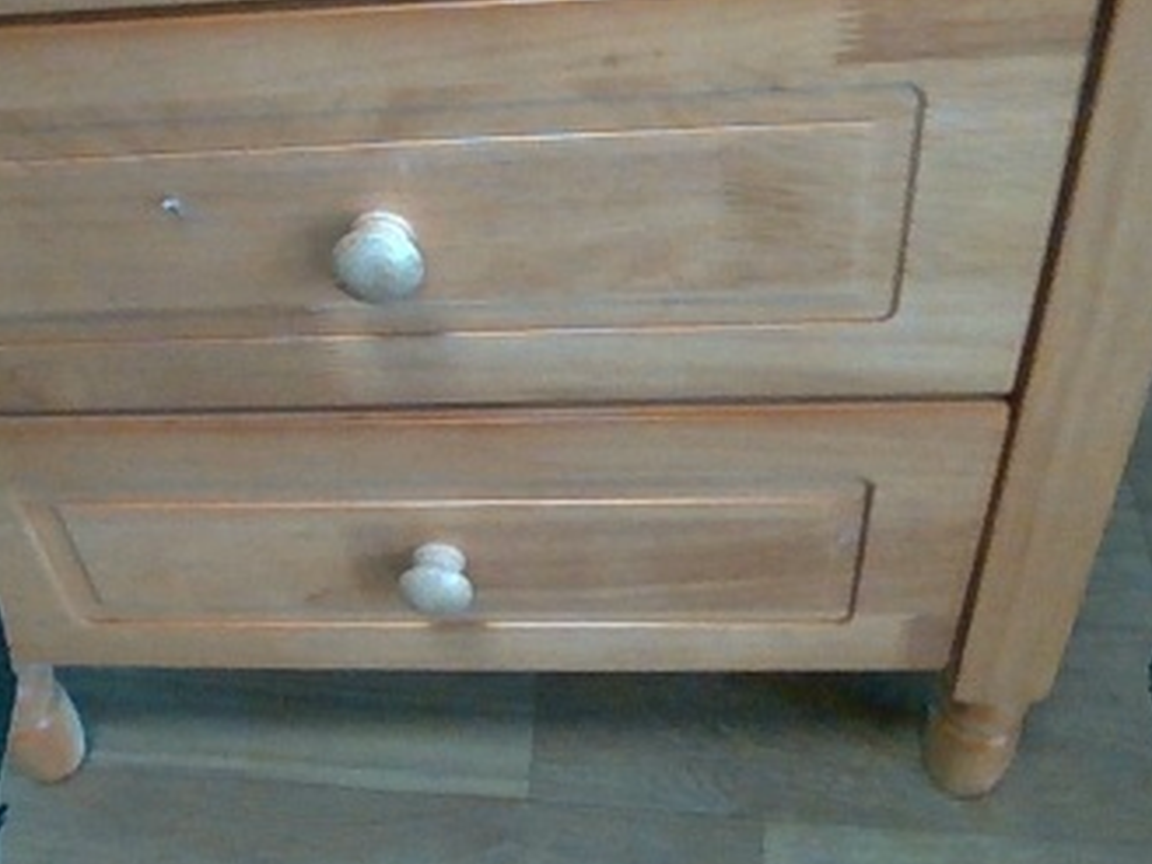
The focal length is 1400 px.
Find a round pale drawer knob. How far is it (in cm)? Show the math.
Pixel: (379, 260)
Opposite edges: (378, 211), (378, 302)
Size in the image = 302 − 211 = 91 px
Actual size ≈ 2.5 cm
Distance from the camera = focal length × actual size / size in the image = 1400 × 2.5 / 91 = 38.5 cm
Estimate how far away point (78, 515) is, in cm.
49.6
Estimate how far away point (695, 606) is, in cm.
50.3
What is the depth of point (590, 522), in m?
0.47
